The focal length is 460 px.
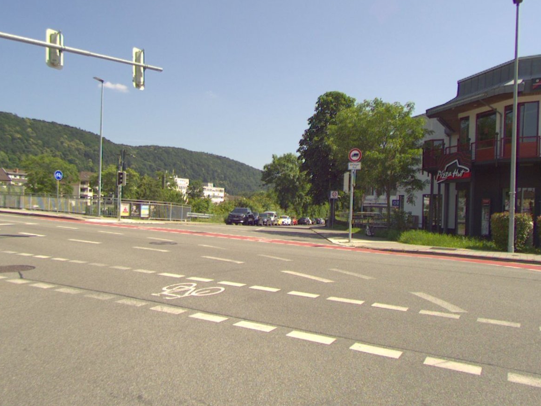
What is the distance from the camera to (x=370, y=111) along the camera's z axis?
2820cm

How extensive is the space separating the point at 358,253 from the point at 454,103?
48.2ft

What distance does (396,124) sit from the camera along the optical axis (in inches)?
1041

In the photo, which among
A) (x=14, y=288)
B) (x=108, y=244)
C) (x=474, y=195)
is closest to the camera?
(x=14, y=288)

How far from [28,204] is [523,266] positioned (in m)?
32.9

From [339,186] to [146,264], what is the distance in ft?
104

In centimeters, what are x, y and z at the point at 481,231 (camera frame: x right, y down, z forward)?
(1113, 145, 2604)

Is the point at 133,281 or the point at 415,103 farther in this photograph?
the point at 415,103

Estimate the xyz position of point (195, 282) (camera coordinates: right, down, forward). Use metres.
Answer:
(-1.34, 1.36, 8.13)

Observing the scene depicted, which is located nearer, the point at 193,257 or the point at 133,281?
the point at 133,281

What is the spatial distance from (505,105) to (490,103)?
1.11 metres

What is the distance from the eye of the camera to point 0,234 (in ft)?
51.0

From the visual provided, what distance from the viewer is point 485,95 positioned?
23.8 metres

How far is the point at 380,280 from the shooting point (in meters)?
9.19

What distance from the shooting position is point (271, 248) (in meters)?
15.0

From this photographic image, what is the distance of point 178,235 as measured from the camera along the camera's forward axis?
1887 cm

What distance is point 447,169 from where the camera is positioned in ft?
84.8

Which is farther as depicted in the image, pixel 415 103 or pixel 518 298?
pixel 415 103

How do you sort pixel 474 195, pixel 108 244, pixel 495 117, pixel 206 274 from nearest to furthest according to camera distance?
pixel 206 274
pixel 108 244
pixel 474 195
pixel 495 117

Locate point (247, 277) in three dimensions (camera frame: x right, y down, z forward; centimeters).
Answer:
(-45, 138, 893)

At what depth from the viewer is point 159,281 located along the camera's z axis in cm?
804

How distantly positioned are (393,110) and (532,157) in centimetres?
662

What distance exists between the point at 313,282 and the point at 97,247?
7.36 metres
